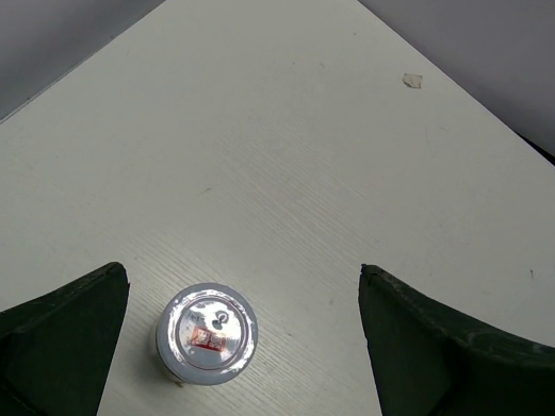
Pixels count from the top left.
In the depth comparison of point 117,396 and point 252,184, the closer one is point 117,396.
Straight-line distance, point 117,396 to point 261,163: 24.1 cm.
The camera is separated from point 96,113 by 37.5 cm.
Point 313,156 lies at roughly 43.9 cm from the camera.
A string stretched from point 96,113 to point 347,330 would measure 30.3 cm.
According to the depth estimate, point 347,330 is 38.1 cm from the camera.
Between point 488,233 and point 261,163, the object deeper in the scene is point 488,233.
